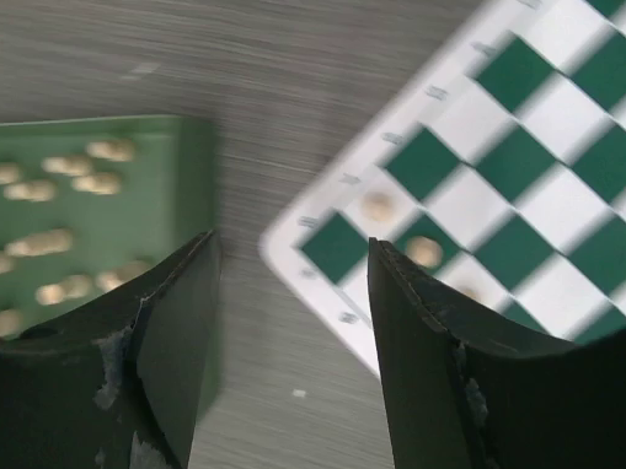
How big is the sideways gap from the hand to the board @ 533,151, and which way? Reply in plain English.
The left/right displacement of the board @ 533,151 relative to the tool tip is 13.6 cm right.

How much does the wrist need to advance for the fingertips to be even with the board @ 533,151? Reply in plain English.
Along the tool axis, the board @ 533,151 sits beyond the tool tip by 11.4 cm.

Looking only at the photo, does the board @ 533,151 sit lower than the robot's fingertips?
No.

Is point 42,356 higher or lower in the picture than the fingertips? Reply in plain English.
In the picture, point 42,356 appears lower than the fingertips.

